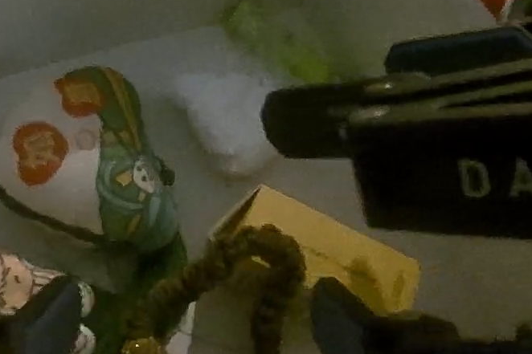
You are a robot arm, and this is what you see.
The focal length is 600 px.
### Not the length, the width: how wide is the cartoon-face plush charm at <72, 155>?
2.5 inches

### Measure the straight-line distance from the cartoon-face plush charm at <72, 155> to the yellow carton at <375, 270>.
4.5 inches

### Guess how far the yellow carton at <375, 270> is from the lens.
8.2 inches

